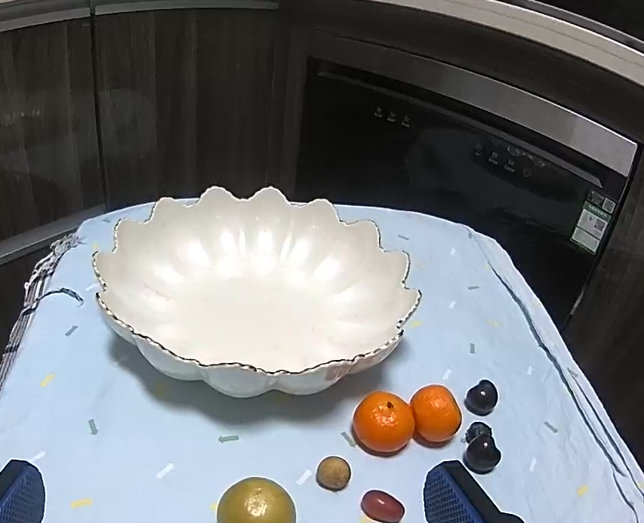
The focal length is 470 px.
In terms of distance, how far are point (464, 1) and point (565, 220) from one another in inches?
13.05

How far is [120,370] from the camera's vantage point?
347 mm

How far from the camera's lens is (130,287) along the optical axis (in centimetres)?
39.3

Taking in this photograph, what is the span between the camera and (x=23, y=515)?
74mm

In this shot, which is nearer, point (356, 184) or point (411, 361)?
point (411, 361)

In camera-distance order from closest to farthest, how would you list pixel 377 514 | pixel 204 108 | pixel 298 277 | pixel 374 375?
pixel 377 514, pixel 374 375, pixel 298 277, pixel 204 108

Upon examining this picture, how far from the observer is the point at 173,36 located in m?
0.637

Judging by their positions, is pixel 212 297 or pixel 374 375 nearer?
pixel 374 375

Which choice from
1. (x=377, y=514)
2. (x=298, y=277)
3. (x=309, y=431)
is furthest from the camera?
(x=298, y=277)

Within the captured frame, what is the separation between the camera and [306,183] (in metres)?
0.931

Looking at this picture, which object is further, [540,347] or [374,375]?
[540,347]

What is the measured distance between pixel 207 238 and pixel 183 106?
34.2cm

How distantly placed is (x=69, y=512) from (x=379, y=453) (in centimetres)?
22.5

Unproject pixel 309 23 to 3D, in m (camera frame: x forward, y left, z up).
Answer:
(0.777, 0.003, 0.440)

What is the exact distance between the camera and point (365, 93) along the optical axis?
76.5 cm

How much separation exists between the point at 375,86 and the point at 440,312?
43.7cm

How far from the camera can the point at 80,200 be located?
64.3cm

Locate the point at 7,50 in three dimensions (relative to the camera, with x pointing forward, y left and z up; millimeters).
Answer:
(452, 379, 293)

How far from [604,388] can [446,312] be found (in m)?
0.363

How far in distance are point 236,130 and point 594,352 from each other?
0.713 metres

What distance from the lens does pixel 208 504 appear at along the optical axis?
264 millimetres

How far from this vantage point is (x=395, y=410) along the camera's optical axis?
32.0 centimetres

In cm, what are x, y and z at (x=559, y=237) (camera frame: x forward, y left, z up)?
(61.9, -35.1, 4.6)
